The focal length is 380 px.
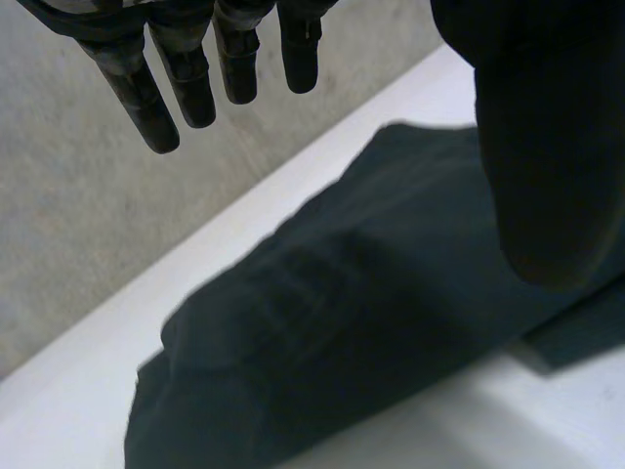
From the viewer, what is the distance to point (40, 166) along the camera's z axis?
0.55 meters

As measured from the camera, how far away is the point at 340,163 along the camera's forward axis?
53.8 cm

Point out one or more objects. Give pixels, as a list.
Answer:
- shorts [342,323]

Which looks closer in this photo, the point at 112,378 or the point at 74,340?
the point at 112,378

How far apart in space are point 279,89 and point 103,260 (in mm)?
413

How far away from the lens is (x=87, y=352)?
1.590 feet

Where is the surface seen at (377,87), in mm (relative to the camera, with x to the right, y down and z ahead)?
(128, -300, 763)

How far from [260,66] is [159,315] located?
17.40 inches

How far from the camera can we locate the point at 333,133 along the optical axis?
0.70 meters

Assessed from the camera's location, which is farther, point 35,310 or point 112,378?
point 35,310

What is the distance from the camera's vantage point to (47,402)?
0.42 meters

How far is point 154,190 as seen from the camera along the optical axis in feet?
2.04

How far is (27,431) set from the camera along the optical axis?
0.39 meters

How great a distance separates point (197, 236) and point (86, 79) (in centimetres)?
27.9

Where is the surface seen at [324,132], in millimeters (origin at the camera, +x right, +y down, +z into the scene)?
(22, -202, 734)

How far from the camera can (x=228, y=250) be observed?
50.7cm

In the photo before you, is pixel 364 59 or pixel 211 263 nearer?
pixel 211 263

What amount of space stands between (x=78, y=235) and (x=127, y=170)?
0.12 meters
